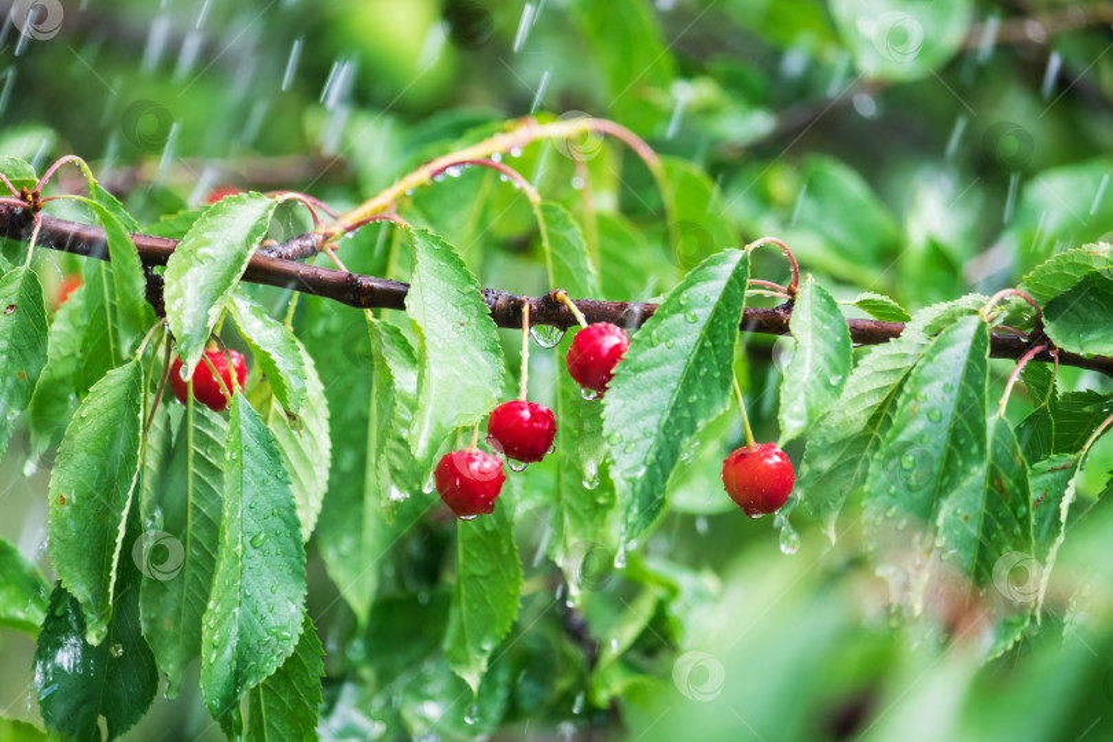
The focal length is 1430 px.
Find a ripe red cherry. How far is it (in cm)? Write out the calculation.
Location: (209, 381)
Edge pixels: (171, 388), (246, 368)
Size in the image = sqrt((246 - 171)^2 + (388 - 368)^2) = 78 px
Real size: about 2.0 cm
Depth = focal length * real size / size in the image = 1430 * 2.0 / 78 = 36.7 cm
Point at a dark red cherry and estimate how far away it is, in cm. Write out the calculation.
Location: (759, 478)
Edge pixels: (742, 447), (775, 511)
Size in the image = sqrt((775 - 742)^2 + (511 - 447)^2) = 72 px
Real size: about 1.8 cm
Depth = focal length * real size / size in the image = 1430 * 1.8 / 72 = 35.8 cm
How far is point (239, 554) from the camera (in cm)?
31.8
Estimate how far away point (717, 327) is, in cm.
31.7
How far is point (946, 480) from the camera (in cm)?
30.6
